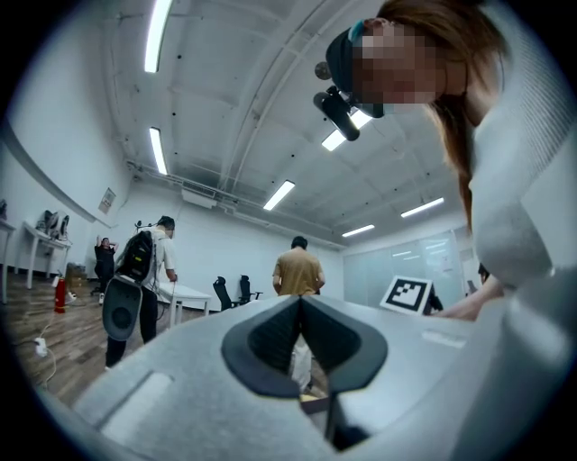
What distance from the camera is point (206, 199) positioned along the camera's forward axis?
282.2 cm

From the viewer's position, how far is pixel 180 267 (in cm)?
250.0

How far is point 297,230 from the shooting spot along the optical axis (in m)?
4.04

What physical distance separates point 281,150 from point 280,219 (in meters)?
2.05

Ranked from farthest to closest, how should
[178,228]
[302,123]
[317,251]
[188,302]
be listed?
[317,251]
[178,228]
[188,302]
[302,123]

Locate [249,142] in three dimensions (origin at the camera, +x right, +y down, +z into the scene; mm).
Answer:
(-745, -1521, 2106)

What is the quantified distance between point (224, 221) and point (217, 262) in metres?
1.09

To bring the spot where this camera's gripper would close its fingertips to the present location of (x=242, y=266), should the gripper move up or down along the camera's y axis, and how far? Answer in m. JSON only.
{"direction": "down", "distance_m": 0.902}

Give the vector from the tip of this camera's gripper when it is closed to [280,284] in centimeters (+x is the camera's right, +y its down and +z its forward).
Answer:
(-10.5, 45.6, 107.7)

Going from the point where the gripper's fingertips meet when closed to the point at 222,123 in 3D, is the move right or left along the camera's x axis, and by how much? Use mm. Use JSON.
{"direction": "left", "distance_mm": 1150}

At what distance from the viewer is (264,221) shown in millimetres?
3536

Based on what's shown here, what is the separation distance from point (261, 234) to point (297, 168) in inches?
79.59

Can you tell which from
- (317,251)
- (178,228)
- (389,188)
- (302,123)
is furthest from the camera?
(317,251)

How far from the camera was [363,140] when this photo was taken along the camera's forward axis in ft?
6.77

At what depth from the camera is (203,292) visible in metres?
2.62

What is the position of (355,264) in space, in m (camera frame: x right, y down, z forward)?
(2.351, 1.312, 4.625)

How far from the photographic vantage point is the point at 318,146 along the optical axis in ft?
7.55

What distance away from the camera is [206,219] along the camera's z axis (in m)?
3.13

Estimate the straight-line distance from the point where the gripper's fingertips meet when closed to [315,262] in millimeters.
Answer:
1133

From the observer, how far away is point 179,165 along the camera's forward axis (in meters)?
2.45

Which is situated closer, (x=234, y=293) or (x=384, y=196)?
(x=234, y=293)

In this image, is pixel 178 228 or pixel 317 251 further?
pixel 317 251

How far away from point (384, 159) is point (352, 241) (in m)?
3.33

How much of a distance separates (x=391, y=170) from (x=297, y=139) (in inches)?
88.78

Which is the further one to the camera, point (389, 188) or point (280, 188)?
point (389, 188)

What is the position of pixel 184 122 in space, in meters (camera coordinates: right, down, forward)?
(-1.813, -1.812, 1.575)

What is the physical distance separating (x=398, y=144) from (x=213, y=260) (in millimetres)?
4734
